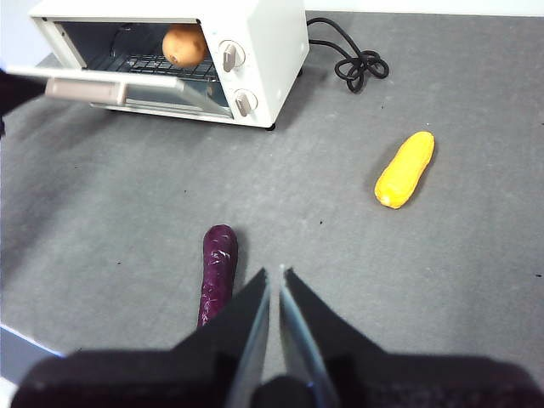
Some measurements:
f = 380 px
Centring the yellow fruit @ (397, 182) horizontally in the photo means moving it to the left.
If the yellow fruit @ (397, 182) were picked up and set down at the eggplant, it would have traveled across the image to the left.
